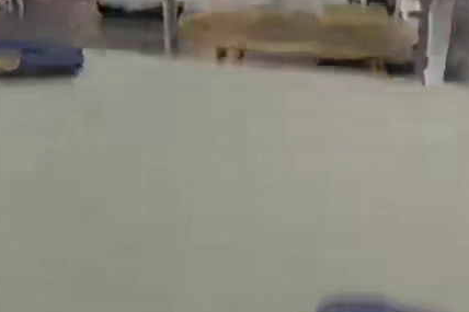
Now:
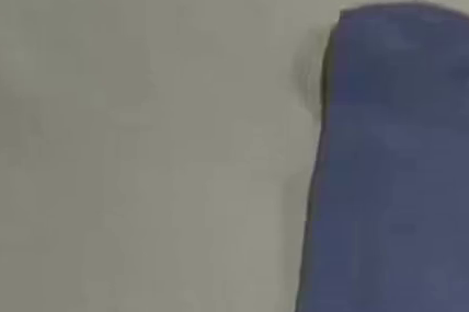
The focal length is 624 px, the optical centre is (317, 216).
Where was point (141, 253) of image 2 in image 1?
out of view
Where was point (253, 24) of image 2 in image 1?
[276, 309]
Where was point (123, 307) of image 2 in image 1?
out of view
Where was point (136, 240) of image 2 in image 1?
out of view
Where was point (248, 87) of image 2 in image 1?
out of view
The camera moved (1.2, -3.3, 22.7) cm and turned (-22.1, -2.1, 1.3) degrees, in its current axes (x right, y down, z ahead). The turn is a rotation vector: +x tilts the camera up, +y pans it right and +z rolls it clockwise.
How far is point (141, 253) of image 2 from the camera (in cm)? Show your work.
In image 1: out of view, so can't triangulate
Depth ≈ 19.2 cm
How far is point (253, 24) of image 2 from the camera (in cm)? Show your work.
In image 1: (276, 309)
Lens distortion: too large to triangulate
Depth ≈ 26.3 cm
